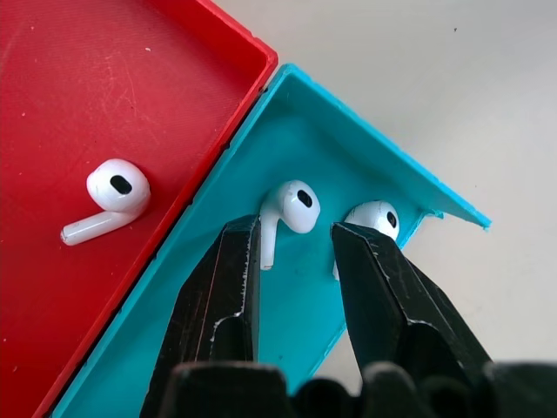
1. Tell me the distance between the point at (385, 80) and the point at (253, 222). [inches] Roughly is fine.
3 inches
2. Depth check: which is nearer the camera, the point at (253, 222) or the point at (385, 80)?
the point at (253, 222)
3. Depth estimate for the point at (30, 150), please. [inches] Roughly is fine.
4 inches
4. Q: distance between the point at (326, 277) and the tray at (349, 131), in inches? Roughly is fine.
2 inches
